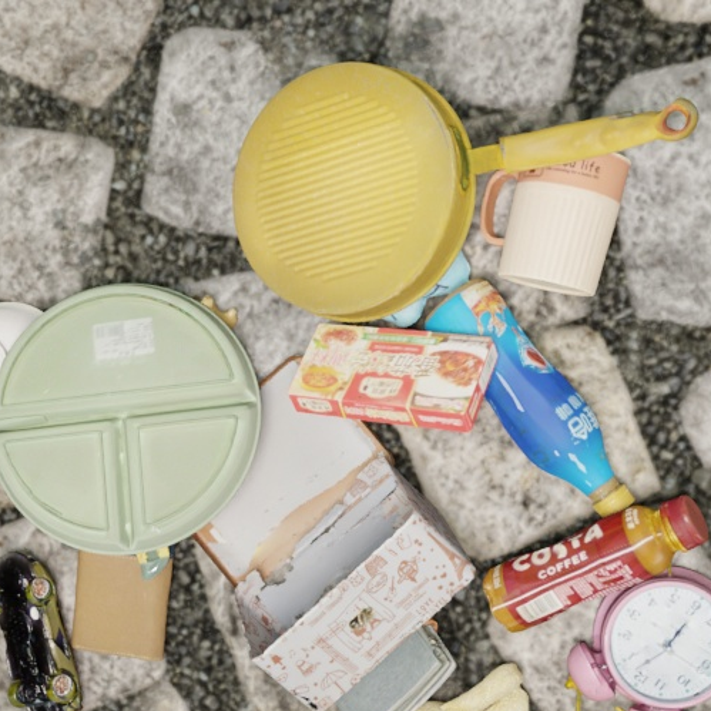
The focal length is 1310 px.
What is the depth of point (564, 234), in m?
0.996
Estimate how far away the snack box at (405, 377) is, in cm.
102.4
